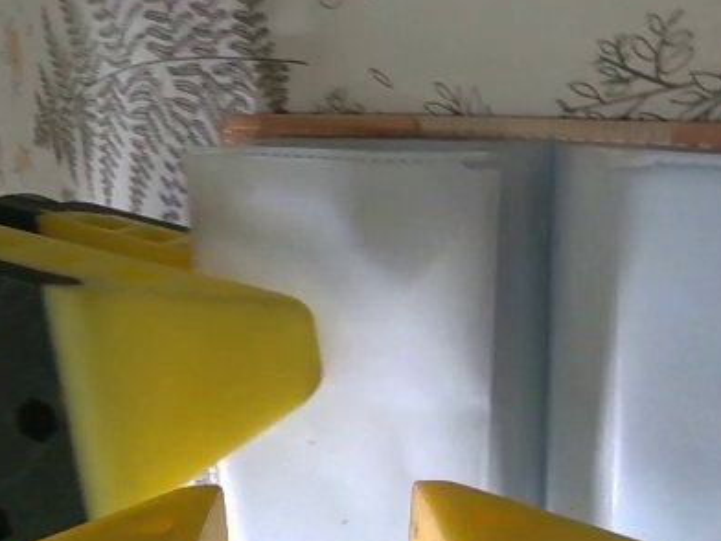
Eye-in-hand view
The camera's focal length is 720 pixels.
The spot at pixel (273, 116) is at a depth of 157 mm.
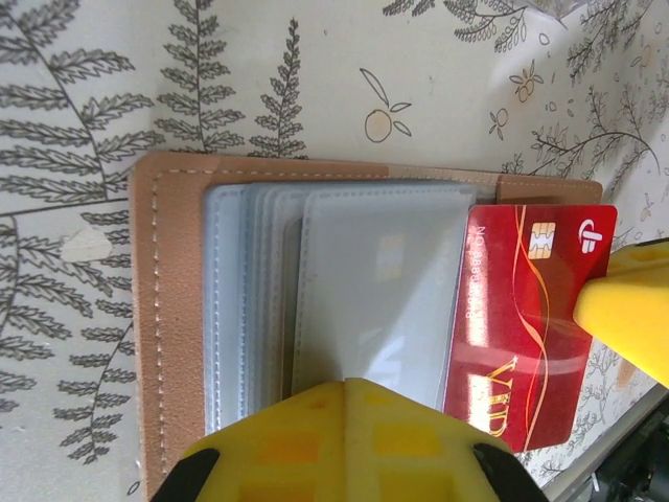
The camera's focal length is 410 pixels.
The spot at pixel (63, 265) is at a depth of 68 mm.
